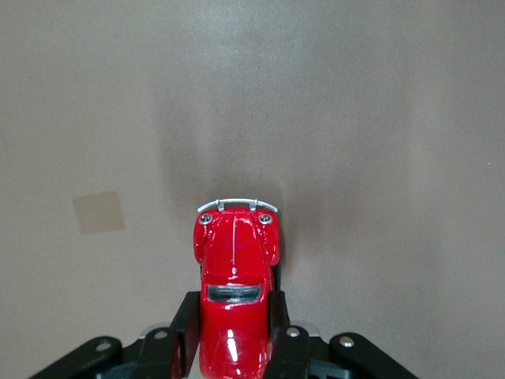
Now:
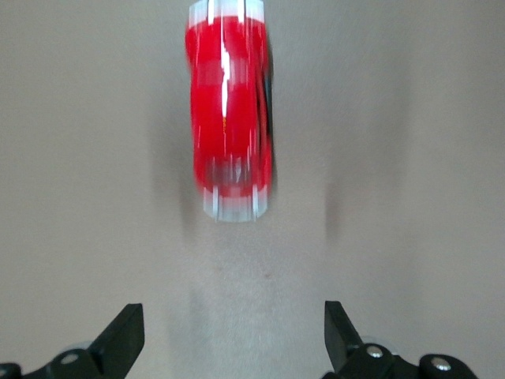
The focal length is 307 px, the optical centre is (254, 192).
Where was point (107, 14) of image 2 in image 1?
[136, 306]
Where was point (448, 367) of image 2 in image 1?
on the gripper
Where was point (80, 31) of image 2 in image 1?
[109, 319]
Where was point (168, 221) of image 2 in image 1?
out of view
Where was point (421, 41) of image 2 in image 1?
[454, 348]
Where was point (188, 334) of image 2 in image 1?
out of view
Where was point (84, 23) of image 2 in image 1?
[112, 312]
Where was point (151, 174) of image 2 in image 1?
out of view
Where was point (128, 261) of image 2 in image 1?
out of view
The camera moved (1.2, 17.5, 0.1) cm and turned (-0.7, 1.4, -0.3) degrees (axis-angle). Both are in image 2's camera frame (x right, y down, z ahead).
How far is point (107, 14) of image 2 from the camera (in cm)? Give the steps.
In image 1: (136, 306)
Lens distortion: small
Corrected for the turn = (136, 306) rotated by (0.7, -1.4, 0.3) degrees = (127, 302)
Disparity in y = 302 - 14 = 288 px
Pixels from centre = 302 - 192 = 110 px
Depth = (focal length × move down - pixels from centre × move ahead) / disparity = (307 × 17.5 - 110 × 0.1) / 288 = (5372.5 - 11) / 288 = 5361.5 / 288 = 18.6 cm
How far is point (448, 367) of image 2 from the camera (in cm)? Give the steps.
In image 1: it moves with the camera, so can't triangulate
Depth ≈ 9.2 cm
